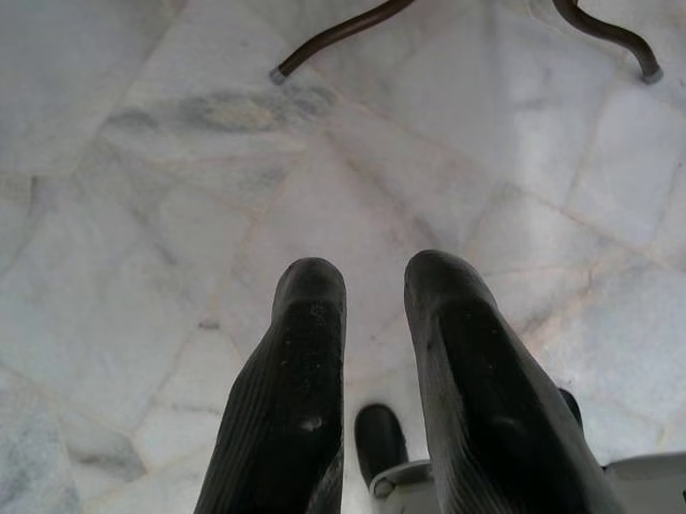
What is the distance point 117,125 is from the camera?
720 millimetres

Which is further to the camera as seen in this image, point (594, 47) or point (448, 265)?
point (594, 47)

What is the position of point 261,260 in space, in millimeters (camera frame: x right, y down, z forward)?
(-130, 6, 666)

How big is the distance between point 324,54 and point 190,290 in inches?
17.24

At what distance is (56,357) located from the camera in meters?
0.654

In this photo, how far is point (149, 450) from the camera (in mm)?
629

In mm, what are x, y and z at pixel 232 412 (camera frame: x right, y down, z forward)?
(-17, 23, 64)

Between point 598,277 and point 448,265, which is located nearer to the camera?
point 448,265

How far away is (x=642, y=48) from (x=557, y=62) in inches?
4.51

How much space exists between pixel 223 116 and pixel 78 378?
1.508 ft

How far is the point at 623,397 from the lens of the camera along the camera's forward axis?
62.6 centimetres

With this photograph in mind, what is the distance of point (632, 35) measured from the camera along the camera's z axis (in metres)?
0.618

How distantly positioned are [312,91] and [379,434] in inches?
20.99

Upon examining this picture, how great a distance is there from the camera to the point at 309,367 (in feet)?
0.207

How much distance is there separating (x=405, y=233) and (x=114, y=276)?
0.454m

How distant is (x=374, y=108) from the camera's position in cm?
69.9

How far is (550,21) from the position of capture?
71.8 centimetres

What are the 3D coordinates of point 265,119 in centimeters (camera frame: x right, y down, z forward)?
(-13.0, -22.1, 70.0)

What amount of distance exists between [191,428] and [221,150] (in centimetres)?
42.6

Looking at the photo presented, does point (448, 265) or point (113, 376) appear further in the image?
point (113, 376)

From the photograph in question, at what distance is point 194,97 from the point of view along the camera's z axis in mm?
715
